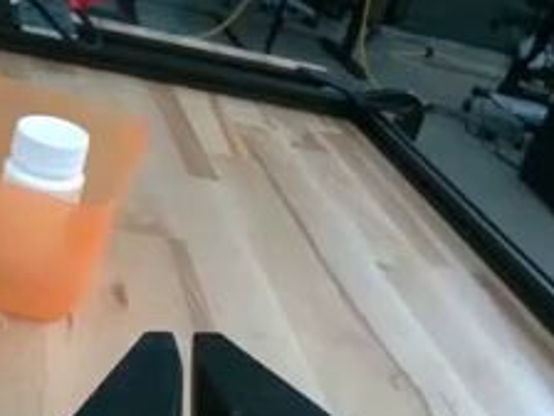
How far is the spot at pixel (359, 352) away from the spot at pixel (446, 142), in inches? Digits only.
140.2
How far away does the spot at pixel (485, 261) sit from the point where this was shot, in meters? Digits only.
0.596
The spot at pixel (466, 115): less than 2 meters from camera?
No
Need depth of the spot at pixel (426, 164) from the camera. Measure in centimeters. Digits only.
70.8
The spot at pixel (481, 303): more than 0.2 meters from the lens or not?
Yes
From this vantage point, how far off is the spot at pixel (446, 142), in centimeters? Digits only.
390.2
